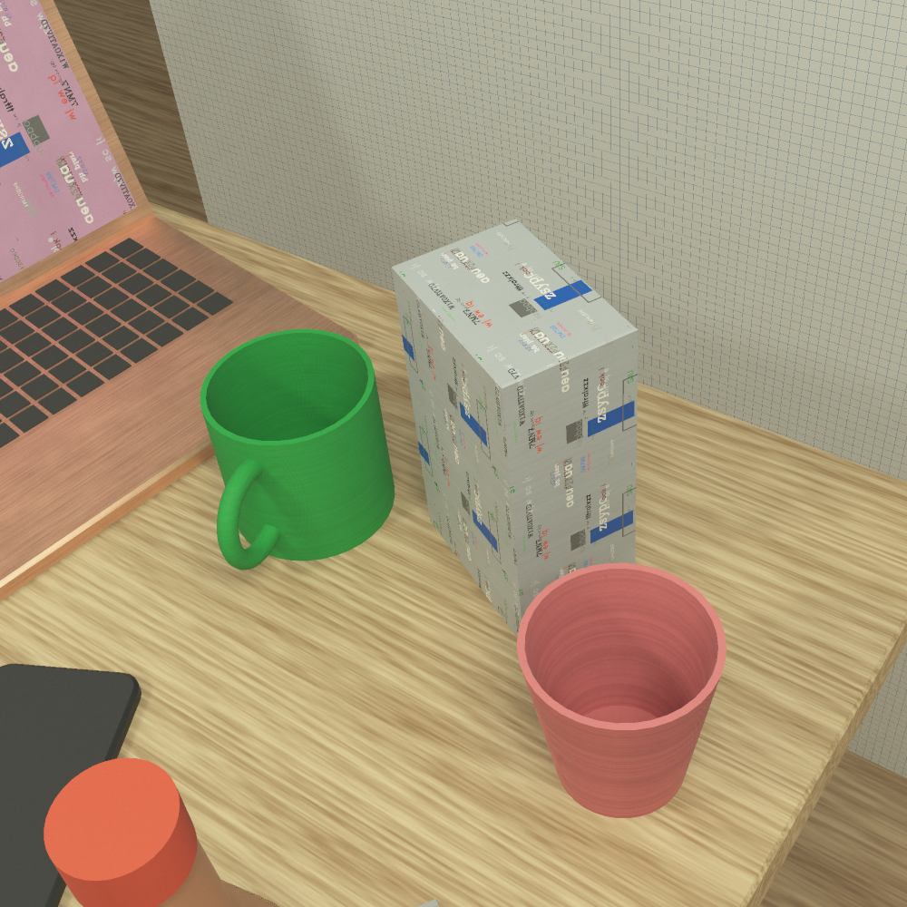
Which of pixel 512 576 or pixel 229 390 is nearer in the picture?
pixel 512 576

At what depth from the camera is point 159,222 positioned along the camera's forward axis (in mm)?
853

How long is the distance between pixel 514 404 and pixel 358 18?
69.5cm

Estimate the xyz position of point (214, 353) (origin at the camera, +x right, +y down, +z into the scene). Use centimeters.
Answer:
(-14.0, -5.9, 74.8)

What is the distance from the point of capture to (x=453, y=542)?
629 mm

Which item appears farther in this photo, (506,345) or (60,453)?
(60,453)

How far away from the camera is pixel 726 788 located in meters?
0.529

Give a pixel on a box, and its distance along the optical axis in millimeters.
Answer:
[521, 412], 493 millimeters

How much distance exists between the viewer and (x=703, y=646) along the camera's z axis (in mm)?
502

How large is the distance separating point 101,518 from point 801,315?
0.582m

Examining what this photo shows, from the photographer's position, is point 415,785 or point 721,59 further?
point 721,59

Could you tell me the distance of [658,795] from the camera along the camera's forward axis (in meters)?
0.513

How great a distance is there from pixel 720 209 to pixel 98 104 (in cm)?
46.2

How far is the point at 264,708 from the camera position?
0.579 meters

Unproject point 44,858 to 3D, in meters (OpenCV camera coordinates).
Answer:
(-0.168, 0.166, 0.526)

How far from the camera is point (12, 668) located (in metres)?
0.598

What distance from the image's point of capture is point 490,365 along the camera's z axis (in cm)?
48.9

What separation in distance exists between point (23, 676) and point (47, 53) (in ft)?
1.344
